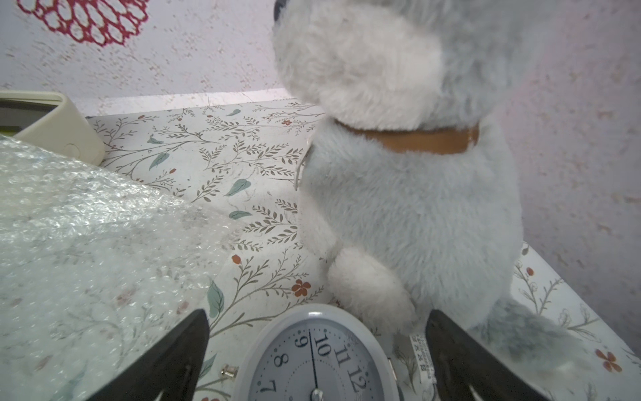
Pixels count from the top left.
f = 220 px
the white alarm clock at (x=317, y=357) distance from lens ... 0.125 metres
the white alarm clock at (x=317, y=357) in-plane gripper correction ... 0.001 metres left, 0.043 metres down
the grey plush dog at (x=412, y=219) left or right of hand ... right
TCP vertical move in camera frame for the grey plush dog at (x=412, y=219) ... up
remaining gripper advance to the grey plush dog at (x=412, y=219) ... 0.031 metres
